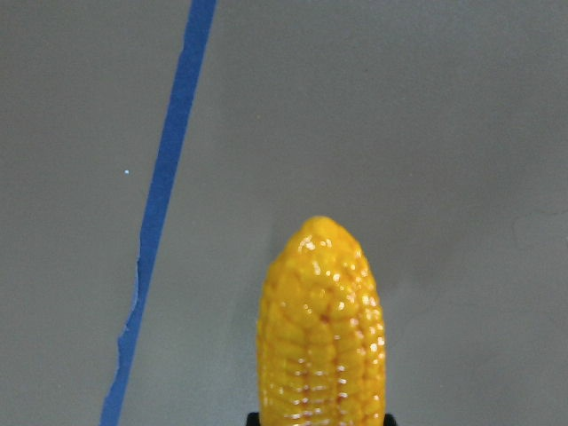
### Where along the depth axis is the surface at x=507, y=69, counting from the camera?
About 165 mm

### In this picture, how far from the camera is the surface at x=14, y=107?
About 183 mm

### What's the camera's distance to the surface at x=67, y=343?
About 214 mm

